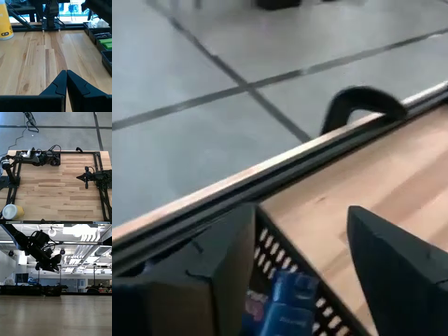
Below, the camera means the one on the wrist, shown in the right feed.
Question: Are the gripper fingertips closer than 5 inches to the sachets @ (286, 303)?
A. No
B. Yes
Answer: B. Yes

